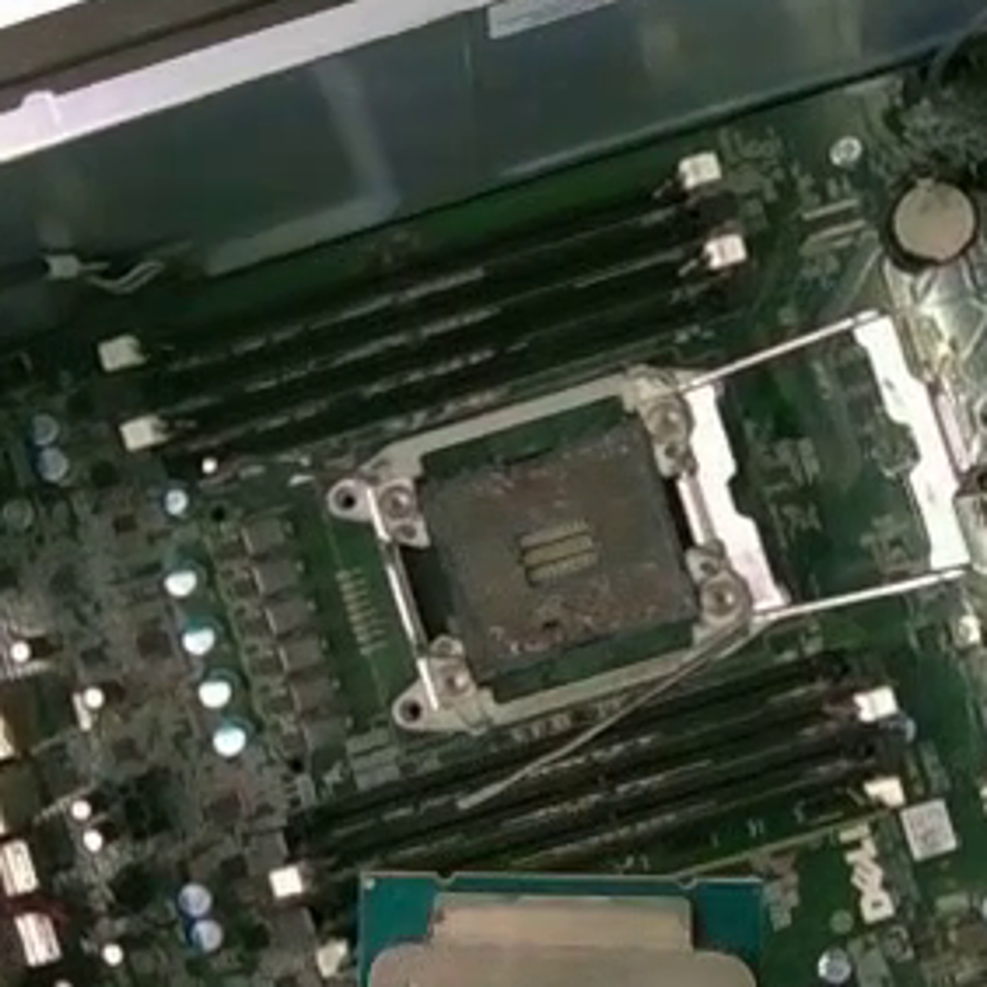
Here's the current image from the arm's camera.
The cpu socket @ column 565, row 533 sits 350 mm from the camera.
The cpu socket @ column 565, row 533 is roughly 86 mm across.
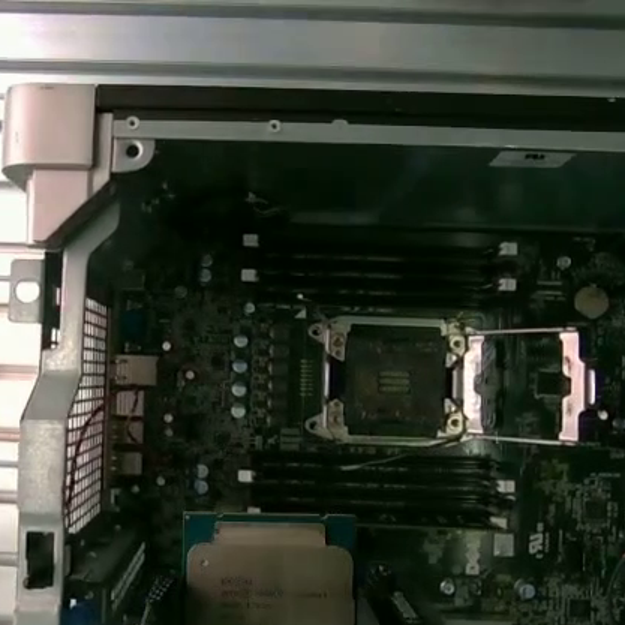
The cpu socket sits 353 mm from the camera.
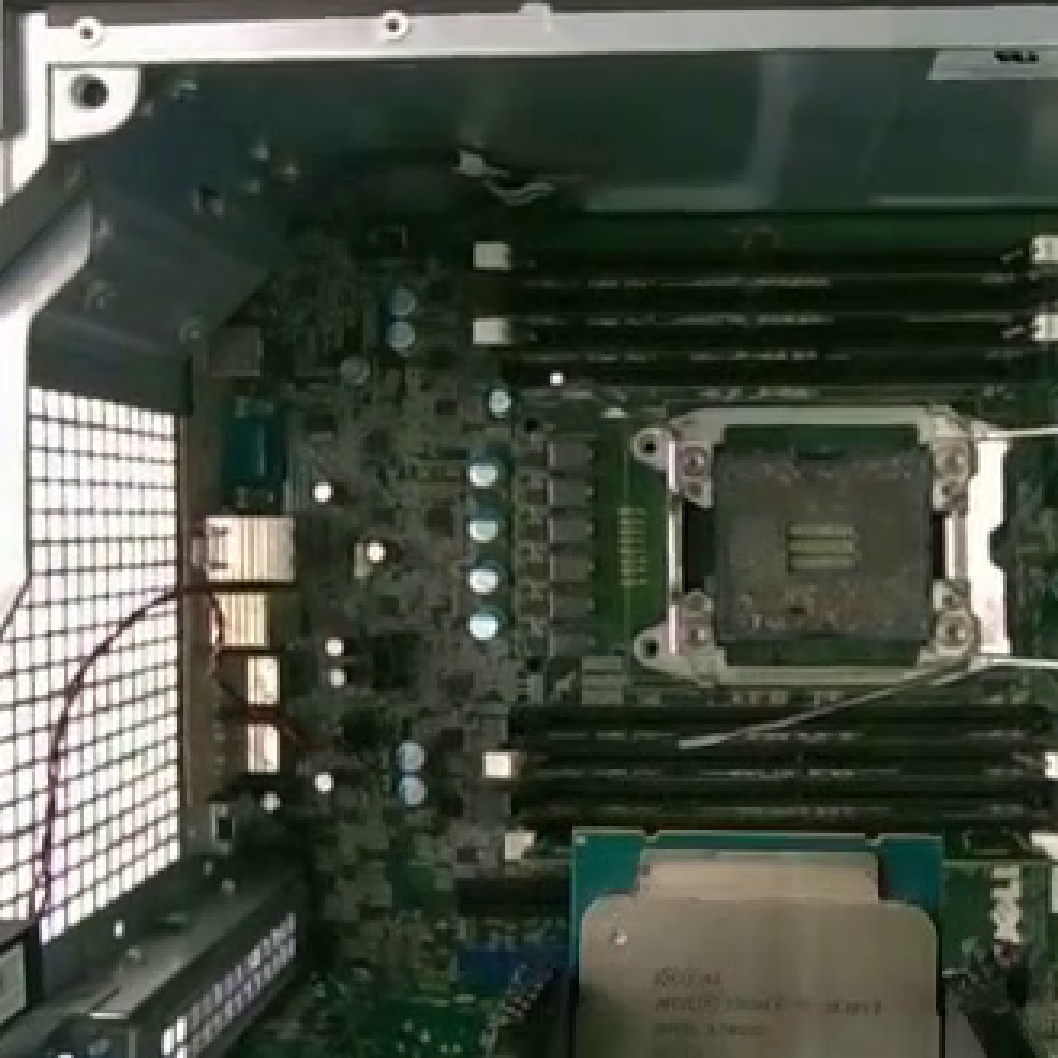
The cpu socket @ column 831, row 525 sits 350 mm from the camera.
